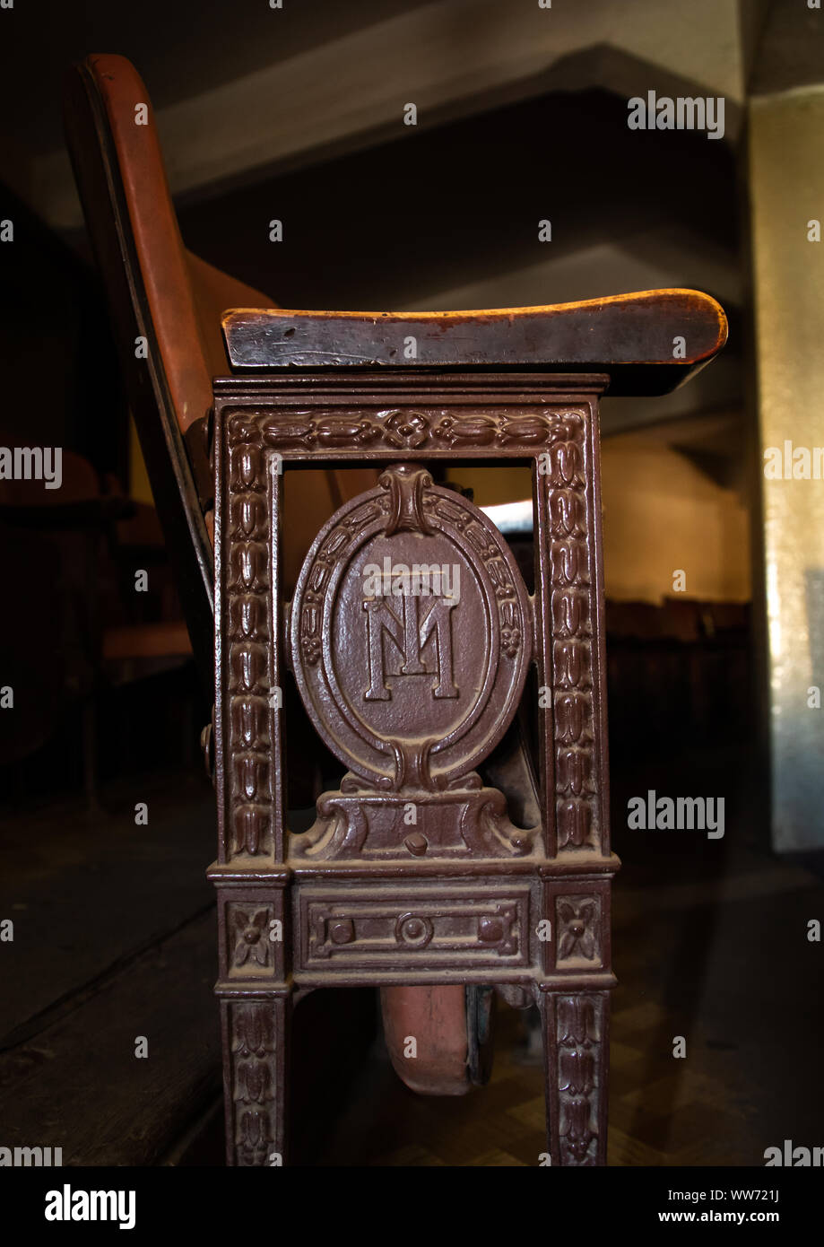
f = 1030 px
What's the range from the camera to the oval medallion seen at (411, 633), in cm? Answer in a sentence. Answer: The estimated depth of the oval medallion seen at (411, 633) from the camera is 69 centimetres.
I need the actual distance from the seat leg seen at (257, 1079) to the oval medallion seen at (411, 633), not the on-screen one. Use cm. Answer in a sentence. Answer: The direct distance between the seat leg seen at (257, 1079) and the oval medallion seen at (411, 633) works out to 31 centimetres.
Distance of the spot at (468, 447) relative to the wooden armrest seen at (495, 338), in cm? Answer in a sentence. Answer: Measured point to point, the wooden armrest seen at (495, 338) and the spot at (468, 447) are 7 centimetres apart.
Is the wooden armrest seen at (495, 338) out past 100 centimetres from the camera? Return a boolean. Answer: False
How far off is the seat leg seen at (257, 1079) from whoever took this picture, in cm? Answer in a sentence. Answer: From the lens, the seat leg seen at (257, 1079) is about 67 centimetres away.
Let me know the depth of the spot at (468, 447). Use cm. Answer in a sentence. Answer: From where the picture was taken, the spot at (468, 447) is about 69 centimetres away.
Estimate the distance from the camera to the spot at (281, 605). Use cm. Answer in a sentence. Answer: The distance from the camera to the spot at (281, 605) is 69 centimetres.
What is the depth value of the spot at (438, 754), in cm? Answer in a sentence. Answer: Seen from the camera, the spot at (438, 754) lies at a depth of 69 centimetres.
